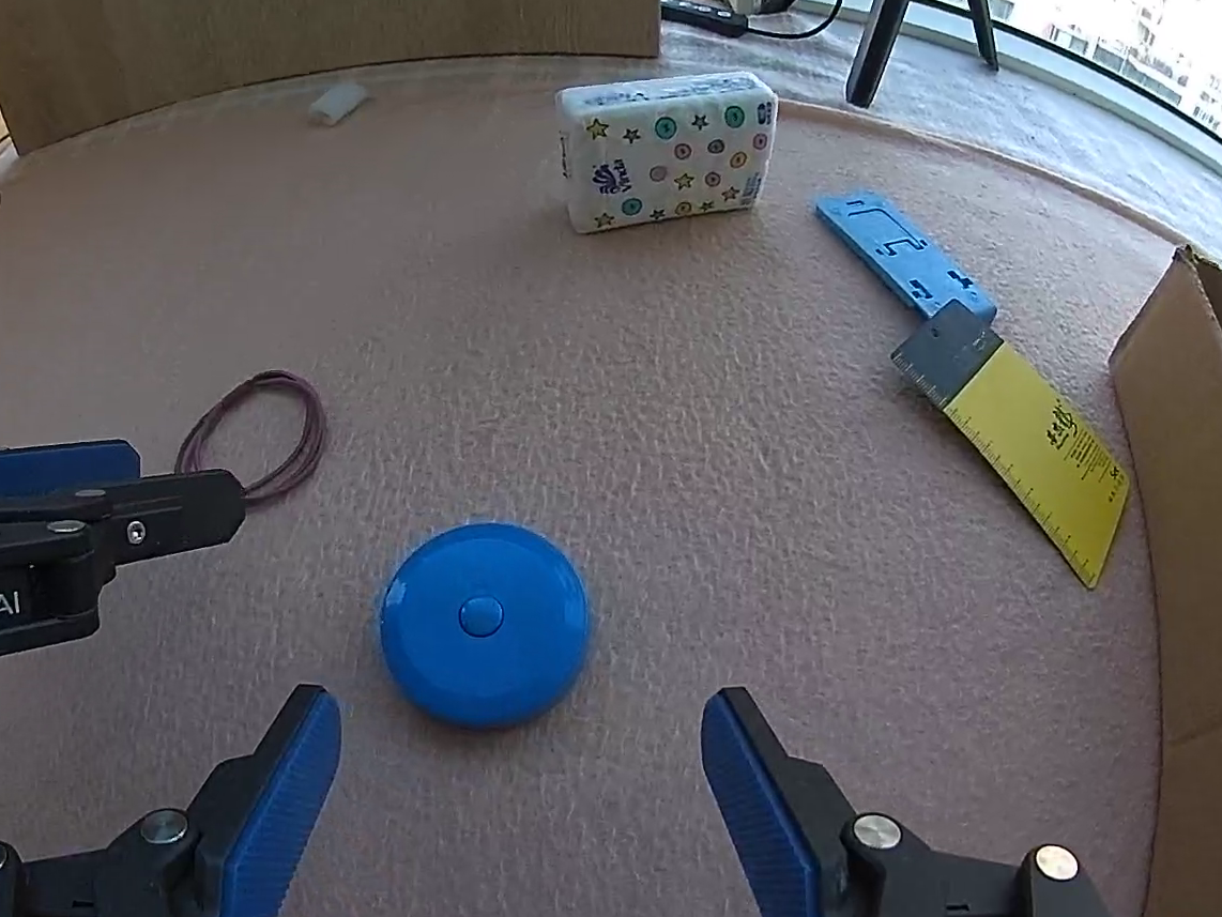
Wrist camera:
For a 3.6 centimetres opening, is the blue disc narrow enough? -> no
distance from camera to the blue disc? -> 15.1 centimetres
